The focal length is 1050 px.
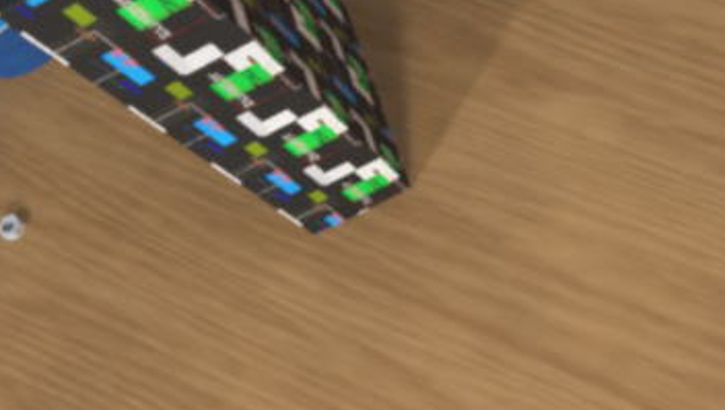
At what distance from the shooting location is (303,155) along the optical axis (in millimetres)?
512

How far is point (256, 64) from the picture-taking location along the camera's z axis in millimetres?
446

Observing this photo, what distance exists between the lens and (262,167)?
0.512 metres

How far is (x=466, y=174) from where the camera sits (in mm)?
555

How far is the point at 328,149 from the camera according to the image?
0.513m

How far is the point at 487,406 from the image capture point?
1.653 feet
